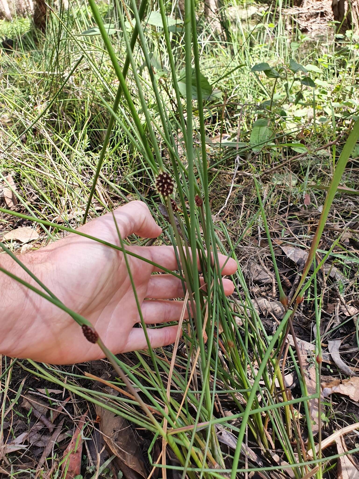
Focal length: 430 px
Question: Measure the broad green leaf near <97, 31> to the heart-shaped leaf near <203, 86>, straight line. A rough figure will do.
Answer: 24 centimetres.

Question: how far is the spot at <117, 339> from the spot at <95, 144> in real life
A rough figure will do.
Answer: 48 centimetres.

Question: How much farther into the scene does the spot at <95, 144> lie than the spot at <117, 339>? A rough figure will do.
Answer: 34 centimetres.

